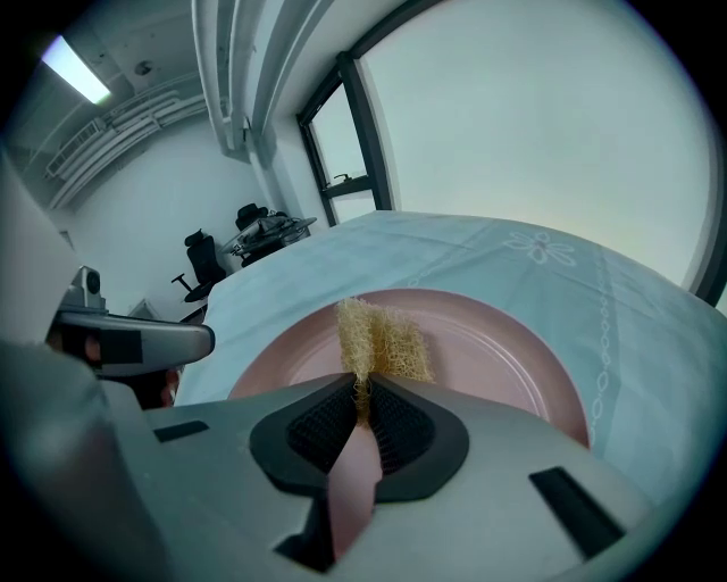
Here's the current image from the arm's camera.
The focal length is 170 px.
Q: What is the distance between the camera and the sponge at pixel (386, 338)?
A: ~12.4 cm
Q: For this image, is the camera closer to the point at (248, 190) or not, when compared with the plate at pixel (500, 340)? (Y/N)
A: N
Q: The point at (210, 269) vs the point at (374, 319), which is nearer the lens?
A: The point at (374, 319)
